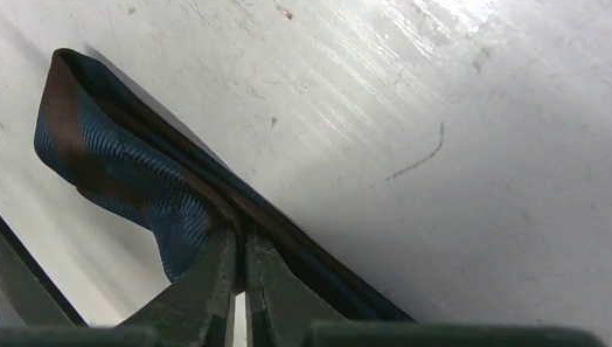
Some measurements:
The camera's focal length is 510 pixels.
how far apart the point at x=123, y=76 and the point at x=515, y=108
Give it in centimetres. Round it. Around 12 cm
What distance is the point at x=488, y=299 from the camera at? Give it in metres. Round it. Around 0.11 m
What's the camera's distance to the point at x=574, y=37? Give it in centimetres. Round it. Around 8 cm
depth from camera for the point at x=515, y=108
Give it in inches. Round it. Around 4 in
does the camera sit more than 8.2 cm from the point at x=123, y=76 Yes
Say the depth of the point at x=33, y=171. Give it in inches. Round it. Around 10 in
